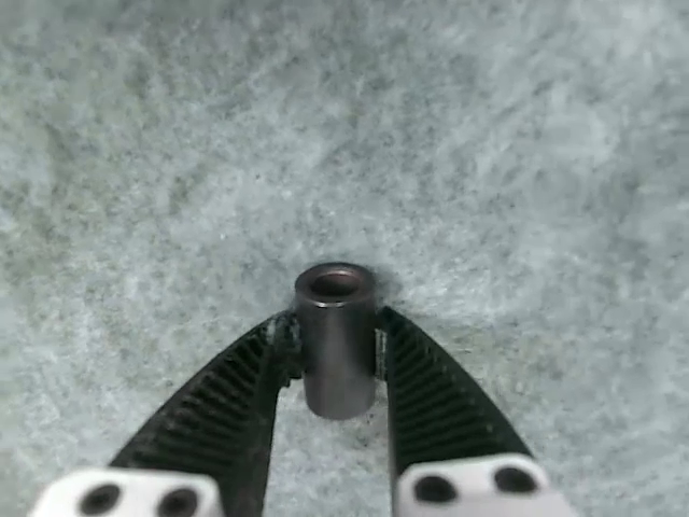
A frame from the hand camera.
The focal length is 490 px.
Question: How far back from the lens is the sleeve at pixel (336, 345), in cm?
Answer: The sleeve at pixel (336, 345) lies at roughly 10.6 cm from the camera.

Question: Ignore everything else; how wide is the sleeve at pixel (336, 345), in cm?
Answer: From the image, the width of the sleeve at pixel (336, 345) is estimated at 1.7 cm.

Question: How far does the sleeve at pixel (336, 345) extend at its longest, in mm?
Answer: In real life, the sleeve at pixel (336, 345) is about 38 mm long.

